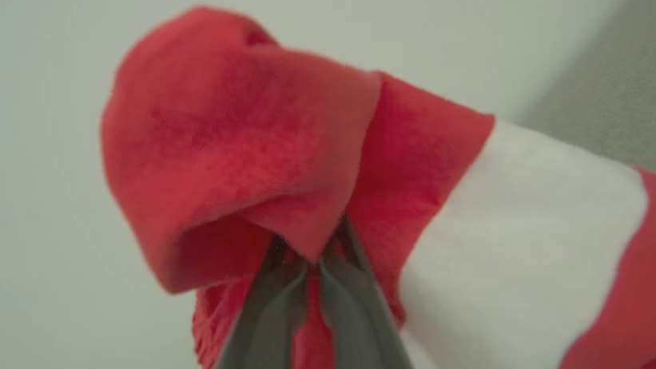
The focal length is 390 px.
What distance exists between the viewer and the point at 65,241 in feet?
0.891

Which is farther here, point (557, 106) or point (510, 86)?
point (510, 86)

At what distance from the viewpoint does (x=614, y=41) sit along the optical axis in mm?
375

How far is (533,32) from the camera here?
0.398 meters

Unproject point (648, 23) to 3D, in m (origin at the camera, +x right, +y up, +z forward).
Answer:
(0.276, 0.139, 0.364)

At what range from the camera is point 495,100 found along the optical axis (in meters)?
0.404

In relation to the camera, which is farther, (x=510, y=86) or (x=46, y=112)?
(x=510, y=86)

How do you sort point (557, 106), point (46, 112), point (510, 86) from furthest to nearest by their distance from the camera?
1. point (510, 86)
2. point (557, 106)
3. point (46, 112)

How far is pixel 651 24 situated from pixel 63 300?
0.533m

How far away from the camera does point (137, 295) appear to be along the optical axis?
1.022 feet

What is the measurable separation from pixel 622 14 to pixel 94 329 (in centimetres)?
55.5

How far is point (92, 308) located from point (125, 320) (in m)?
0.029

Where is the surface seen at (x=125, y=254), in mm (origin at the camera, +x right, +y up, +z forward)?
(-155, -54, 296)

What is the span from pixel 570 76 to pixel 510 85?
0.050 meters

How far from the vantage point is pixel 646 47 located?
0.340 metres

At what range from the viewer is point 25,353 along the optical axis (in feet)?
0.931

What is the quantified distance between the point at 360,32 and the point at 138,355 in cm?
32.9

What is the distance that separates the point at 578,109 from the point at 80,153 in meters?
0.378

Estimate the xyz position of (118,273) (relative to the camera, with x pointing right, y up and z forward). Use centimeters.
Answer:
(-16.2, -6.9, 29.8)

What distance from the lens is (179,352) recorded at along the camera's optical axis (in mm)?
346

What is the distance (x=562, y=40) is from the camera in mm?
413

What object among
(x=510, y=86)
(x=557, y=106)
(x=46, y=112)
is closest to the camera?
(x=46, y=112)

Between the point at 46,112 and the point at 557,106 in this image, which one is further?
the point at 557,106
